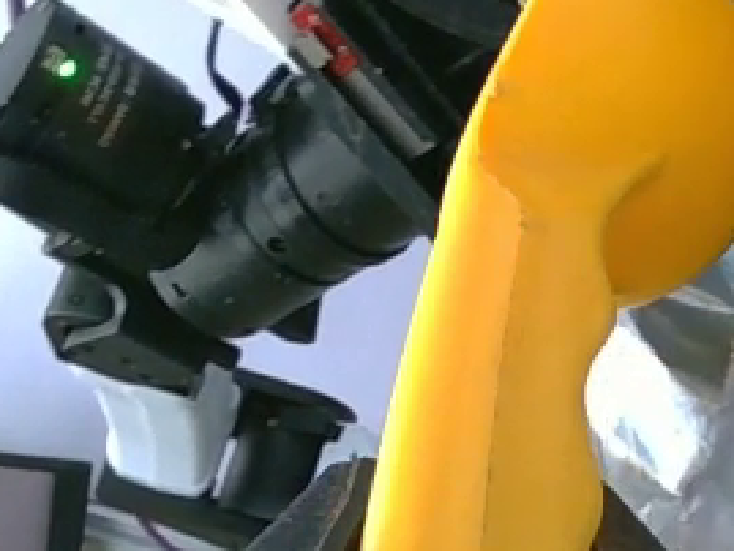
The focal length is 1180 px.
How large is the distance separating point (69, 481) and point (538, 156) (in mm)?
708

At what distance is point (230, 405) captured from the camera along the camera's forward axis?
61.0 centimetres

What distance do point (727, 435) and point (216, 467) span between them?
50.9 centimetres

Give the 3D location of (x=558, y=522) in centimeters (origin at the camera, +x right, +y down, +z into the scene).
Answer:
(1.8, 2.3, 10.7)

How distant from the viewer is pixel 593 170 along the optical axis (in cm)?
14.8

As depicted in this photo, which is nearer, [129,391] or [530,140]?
[530,140]

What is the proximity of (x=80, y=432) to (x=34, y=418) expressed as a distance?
0.118ft

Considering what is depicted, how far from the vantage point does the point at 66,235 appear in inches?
14.41

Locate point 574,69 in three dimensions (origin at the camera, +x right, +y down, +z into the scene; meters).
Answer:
(0.028, -0.027, 0.156)

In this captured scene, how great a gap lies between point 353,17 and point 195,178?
88mm

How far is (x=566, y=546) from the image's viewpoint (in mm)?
106

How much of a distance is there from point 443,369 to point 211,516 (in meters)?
0.538

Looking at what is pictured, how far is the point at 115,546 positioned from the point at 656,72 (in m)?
0.774

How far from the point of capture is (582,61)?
157mm

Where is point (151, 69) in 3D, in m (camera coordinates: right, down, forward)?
(-0.062, -0.060, 0.357)

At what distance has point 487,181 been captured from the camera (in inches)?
5.64

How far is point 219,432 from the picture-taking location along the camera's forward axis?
0.600m

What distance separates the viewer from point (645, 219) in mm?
153

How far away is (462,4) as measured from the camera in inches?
12.01
